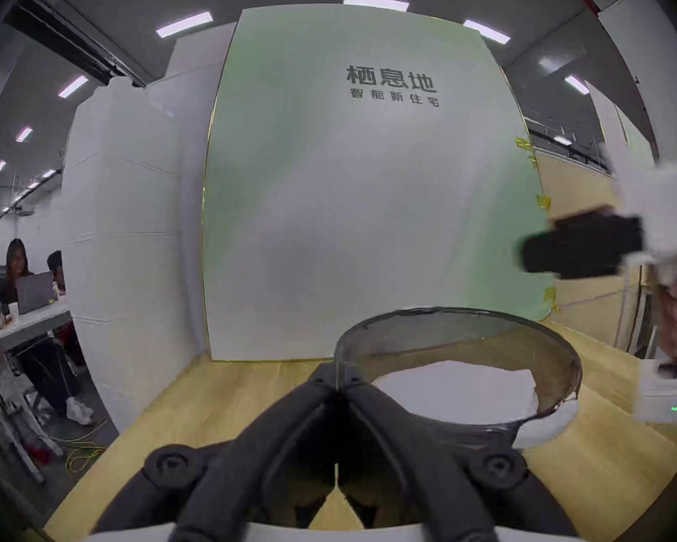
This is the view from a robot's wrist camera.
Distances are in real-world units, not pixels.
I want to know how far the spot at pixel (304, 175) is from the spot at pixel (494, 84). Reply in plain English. About 88 centimetres.
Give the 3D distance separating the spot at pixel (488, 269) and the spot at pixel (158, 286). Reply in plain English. It comes to 89 centimetres.
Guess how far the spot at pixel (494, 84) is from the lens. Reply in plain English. The spot at pixel (494, 84) sits about 63 centimetres away.
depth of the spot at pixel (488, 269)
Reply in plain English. Roughly 63 centimetres.
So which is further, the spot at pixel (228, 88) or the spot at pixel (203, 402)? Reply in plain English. The more distant is the spot at pixel (228, 88).
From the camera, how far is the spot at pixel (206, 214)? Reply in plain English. It's about 52 centimetres away.
